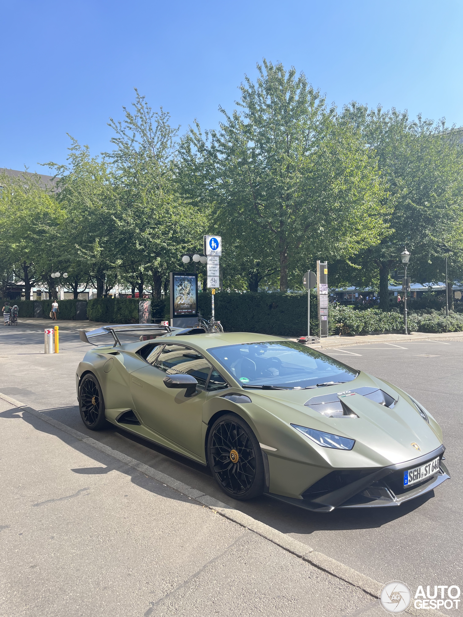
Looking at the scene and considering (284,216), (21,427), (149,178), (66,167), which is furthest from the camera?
(66,167)

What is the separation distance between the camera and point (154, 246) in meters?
25.4

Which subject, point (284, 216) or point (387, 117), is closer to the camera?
point (284, 216)

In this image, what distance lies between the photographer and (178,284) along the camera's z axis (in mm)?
19375

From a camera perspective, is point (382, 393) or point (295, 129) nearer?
point (382, 393)

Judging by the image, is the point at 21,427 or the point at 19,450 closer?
the point at 19,450

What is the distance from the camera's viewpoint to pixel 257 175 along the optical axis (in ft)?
68.0

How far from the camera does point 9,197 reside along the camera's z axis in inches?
1738

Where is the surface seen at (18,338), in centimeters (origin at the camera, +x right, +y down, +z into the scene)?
(-967, 135, 2153)

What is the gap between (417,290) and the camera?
59.8 metres

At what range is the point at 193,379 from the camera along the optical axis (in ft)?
13.6

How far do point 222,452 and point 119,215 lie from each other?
23751mm

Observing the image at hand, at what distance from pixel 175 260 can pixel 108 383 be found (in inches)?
823

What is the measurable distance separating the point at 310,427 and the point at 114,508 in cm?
159

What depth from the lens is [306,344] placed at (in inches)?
720

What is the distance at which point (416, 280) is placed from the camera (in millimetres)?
34625

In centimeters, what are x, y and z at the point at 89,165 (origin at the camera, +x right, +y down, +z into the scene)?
(-1010, -1019, 3381)

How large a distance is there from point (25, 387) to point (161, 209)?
60.8 ft

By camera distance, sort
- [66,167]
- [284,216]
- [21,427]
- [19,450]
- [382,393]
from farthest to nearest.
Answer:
1. [66,167]
2. [284,216]
3. [21,427]
4. [19,450]
5. [382,393]

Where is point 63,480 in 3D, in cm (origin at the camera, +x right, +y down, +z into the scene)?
(-145, 150, 412)

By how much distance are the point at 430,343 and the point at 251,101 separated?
42.5 feet

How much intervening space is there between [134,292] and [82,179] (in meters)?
11.8

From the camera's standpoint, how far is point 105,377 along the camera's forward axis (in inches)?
218
